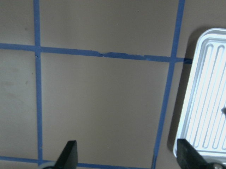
how far forward must the claw go to be level with the tray at [205, 105]
15.2 cm
what sideways move puts the gripper in line with the tray at [205, 105]?
16.1 cm to the right
